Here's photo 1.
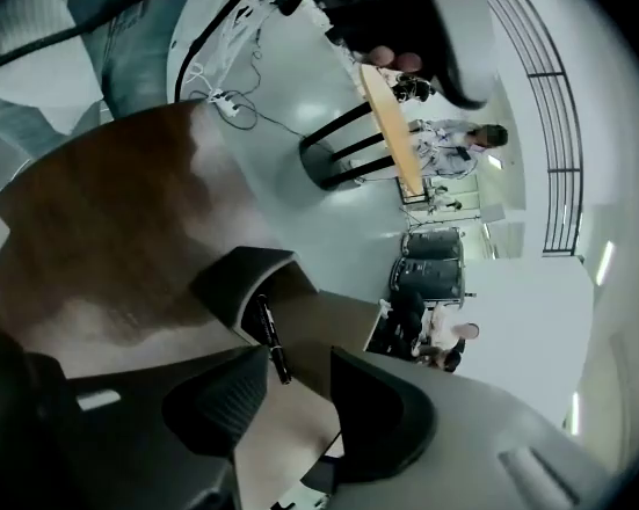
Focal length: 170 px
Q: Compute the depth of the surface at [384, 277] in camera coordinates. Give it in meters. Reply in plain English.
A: The depth of the surface at [384, 277] is 2.45m.
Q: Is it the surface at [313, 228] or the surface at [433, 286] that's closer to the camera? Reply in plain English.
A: Of the surface at [313, 228] and the surface at [433, 286], the one in front from the camera's view is the surface at [313, 228].
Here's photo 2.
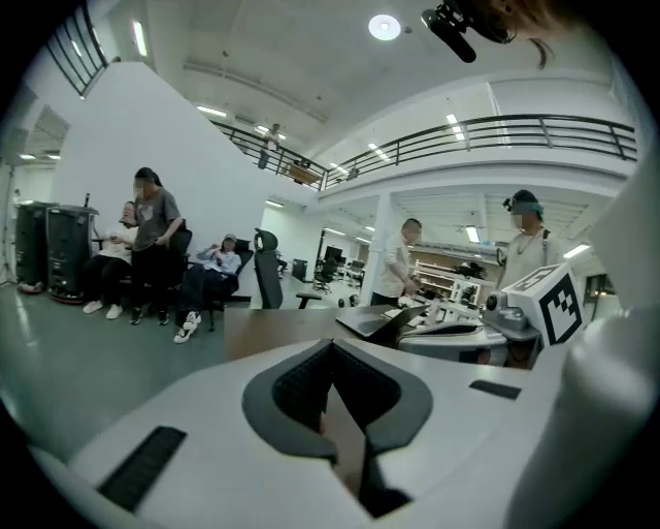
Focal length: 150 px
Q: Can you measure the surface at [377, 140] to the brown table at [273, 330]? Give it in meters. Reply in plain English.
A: In the real scene, the surface at [377, 140] and the brown table at [273, 330] are separated by 6.46m, point to point.
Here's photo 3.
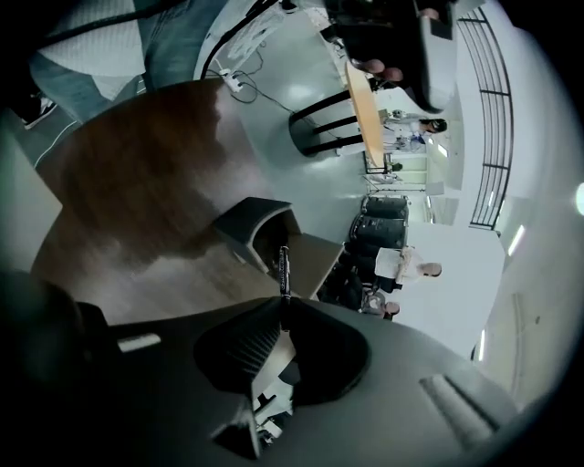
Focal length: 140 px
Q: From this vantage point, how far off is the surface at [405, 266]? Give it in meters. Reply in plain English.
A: Along the camera's viewing axis, the surface at [405, 266] is 1.69m out.
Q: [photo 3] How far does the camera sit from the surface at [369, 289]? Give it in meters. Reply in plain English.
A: In camera coordinates, the surface at [369, 289] has a depth of 1.98m.
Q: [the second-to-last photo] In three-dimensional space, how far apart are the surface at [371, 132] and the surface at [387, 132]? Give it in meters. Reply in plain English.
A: A straight line from the surface at [371, 132] to the surface at [387, 132] would be 0.53m long.
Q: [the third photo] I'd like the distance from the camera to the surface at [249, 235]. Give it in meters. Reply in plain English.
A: The depth at the surface at [249, 235] is 0.15m.
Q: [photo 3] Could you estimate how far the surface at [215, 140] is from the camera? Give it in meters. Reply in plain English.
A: The distance from the camera to the surface at [215, 140] comes out to 0.17m.
